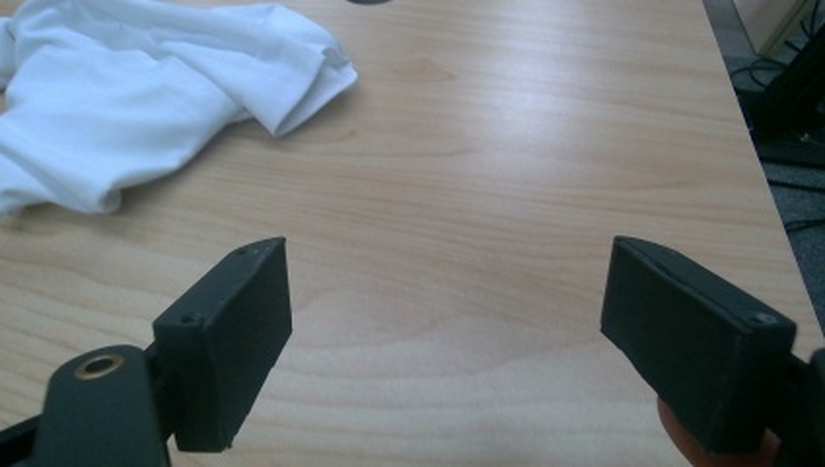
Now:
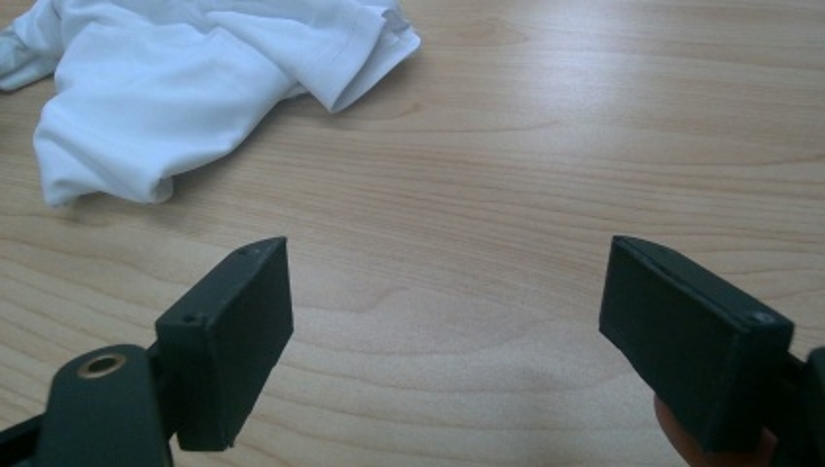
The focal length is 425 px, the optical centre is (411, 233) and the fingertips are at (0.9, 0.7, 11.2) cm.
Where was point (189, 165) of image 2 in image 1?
[139, 180]
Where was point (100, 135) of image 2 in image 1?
[51, 149]
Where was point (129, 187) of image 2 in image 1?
[78, 198]
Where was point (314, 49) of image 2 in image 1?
[259, 79]
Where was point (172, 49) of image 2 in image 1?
[125, 73]
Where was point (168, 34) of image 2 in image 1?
[122, 59]
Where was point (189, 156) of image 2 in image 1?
[139, 171]
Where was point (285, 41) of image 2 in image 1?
[233, 71]
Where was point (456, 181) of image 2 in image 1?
[384, 199]
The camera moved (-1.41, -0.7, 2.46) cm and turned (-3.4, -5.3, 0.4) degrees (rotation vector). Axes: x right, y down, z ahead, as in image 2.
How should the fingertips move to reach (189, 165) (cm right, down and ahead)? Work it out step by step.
Same point in image 1: (139, 180)
Lens distortion: small
With the camera's turn undone = (139, 180) rotated by (3.4, 5.3, -0.4) degrees = (189, 159)
Shift in y = 159 - 165 = -6 px, too small to triangulate
Depth by eye ≈ 18.3 cm
Right of the camera = (x - centre x) · depth / focal length = (189 - 411) · 18.3 / 425 = -9.6 cm
Down from the camera = (y - centre y) · depth / focal length = (165 - 233) · 18.3 / 425 = -2.9 cm
Offset = (right, down, depth) - fingertips = (-9.6, -2.9, 18.3) - (0.9, 0.7, 11.2) = (-10.5, -3.6, 7.1) cm
Would closing now pinch that exact spot? no
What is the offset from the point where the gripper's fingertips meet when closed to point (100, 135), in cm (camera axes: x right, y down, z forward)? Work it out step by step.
Same point in image 1: (51, 149)
Lens distortion: small
With the camera's turn undone = (51, 149) rotated by (3.4, 5.3, -0.4) degrees = (109, 132)
Shift in x = 109 - 100 = 9 px, too small to triangulate
Depth by eye ≈ 18.2 cm
Right of the camera ≈ -13.5 cm
Down from the camera ≈ -4.2 cm
Offset = (right, down, depth) - fingertips = (-13.5, -4.2, 18.2) - (0.9, 0.7, 11.2) = (-14.4, -4.9, 7.0) cm
Would closing now pinch that exact spot? no
